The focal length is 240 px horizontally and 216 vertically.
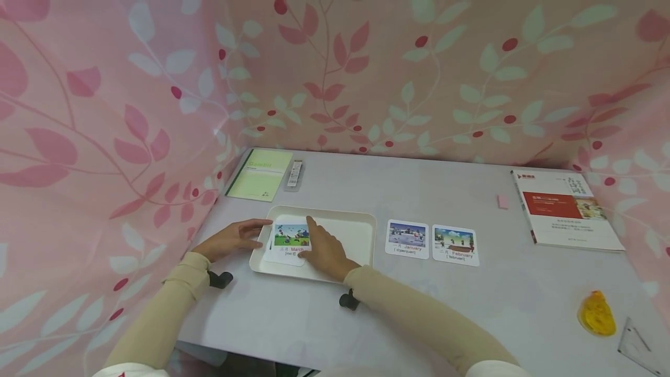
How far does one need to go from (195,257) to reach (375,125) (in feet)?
1.810

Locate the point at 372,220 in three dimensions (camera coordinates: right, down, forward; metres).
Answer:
(0.088, 0.087, 0.602)

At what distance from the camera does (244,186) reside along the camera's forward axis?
717 millimetres

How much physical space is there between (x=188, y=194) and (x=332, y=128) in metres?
0.412

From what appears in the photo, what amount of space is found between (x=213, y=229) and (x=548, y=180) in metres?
0.892

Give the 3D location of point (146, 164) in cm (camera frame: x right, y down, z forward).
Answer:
(-31.1, -4.4, 40.0)

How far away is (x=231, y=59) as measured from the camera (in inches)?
22.14

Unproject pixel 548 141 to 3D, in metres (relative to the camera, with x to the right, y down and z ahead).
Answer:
(0.537, -0.134, 0.623)

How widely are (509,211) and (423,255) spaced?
0.861 ft

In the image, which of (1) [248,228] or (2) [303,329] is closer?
(2) [303,329]

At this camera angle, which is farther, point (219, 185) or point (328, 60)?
point (219, 185)

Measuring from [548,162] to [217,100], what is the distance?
0.900 m

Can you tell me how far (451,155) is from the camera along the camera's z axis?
28.76 inches

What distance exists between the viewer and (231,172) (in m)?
0.757

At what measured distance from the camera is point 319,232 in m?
0.525

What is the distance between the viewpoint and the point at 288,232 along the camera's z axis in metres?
0.583

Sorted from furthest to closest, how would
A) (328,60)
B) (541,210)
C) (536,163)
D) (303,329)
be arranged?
(536,163) → (541,210) → (328,60) → (303,329)

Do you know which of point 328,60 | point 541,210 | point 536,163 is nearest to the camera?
point 328,60

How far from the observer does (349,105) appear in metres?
0.606

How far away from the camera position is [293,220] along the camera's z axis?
59.3 centimetres

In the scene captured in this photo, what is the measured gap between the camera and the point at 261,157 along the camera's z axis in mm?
790

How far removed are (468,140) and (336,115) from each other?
1.223 feet

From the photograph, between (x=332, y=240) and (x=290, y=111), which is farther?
(x=290, y=111)
